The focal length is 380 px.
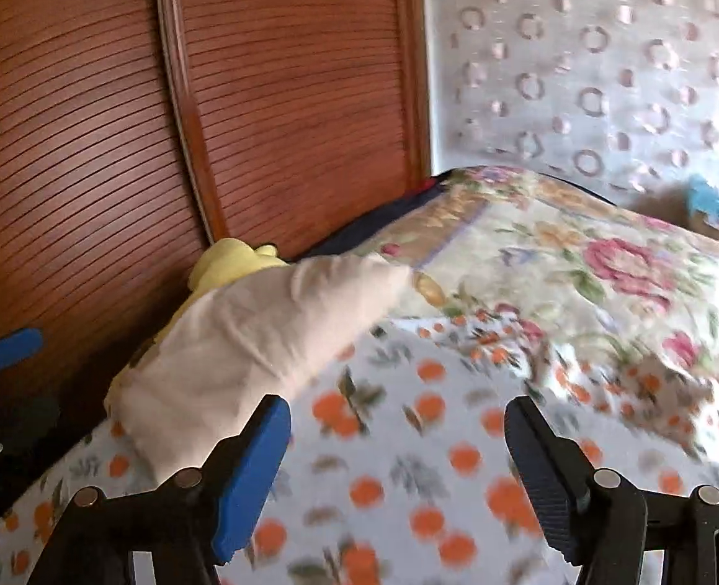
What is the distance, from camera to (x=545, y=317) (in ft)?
2.15

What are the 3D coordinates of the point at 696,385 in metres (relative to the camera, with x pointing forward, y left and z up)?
(0.384, -0.477, -0.132)

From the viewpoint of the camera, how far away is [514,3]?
1.25 meters

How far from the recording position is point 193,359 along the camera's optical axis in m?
0.29

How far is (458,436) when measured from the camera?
238 millimetres

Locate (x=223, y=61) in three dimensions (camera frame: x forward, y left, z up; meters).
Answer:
(0.604, 0.266, 0.430)

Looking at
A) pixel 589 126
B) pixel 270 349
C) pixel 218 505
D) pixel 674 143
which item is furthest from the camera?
pixel 589 126

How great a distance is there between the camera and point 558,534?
0.06 m

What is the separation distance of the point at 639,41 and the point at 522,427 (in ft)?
5.72

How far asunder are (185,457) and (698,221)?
5.499 ft

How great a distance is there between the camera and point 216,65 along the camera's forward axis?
59.8 cm

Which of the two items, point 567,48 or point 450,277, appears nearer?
point 450,277

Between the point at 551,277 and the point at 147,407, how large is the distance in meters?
0.76

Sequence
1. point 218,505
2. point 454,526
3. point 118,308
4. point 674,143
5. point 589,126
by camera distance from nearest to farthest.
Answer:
point 218,505
point 454,526
point 118,308
point 674,143
point 589,126

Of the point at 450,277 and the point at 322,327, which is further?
the point at 450,277

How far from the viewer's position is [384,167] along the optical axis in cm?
105.0

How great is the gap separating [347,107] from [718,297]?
3.298ft

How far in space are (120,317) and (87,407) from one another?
0.682ft

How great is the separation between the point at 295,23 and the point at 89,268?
632 millimetres

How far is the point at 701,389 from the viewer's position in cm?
37.2

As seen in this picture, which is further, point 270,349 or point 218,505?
point 270,349

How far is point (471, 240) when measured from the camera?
2.829ft

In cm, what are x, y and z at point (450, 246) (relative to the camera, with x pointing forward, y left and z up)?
(83.7, -20.0, 10.3)
